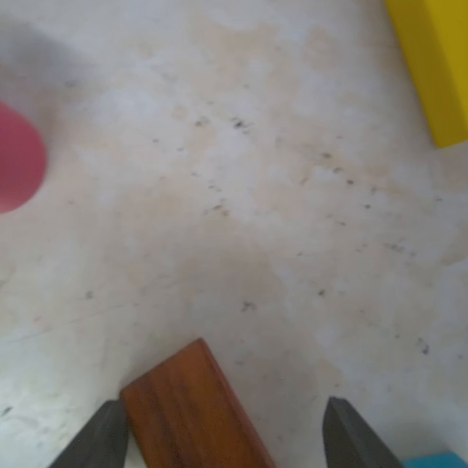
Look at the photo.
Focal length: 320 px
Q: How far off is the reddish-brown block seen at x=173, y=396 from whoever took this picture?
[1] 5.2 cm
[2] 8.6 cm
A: [2]
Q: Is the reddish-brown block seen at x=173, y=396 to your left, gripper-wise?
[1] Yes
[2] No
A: [1]
